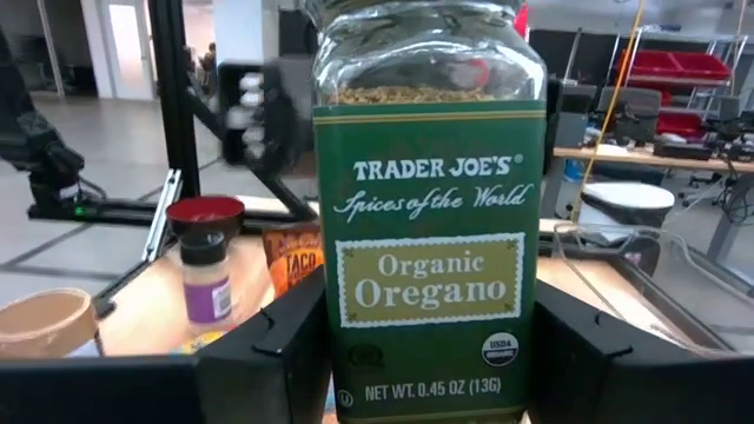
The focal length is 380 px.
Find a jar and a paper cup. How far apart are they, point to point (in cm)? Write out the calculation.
Jar: pixel (430, 236), depth ≈ 7.2 cm
Paper cup: pixel (47, 324), depth ≈ 26.2 cm
Gap in the image plane ≈ 25.2 cm
Depth gap = 26.2 − 7.2 = 19.0 cm
Straight-line distance = √(gap in the image plane² + depth gap²) = √(25.2² + 19.0²) = 31.6 cm
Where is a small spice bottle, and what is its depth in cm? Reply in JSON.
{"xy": [207, 277], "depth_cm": 38.5}
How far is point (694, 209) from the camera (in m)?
3.424
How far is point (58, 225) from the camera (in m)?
2.409
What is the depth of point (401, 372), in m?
0.077
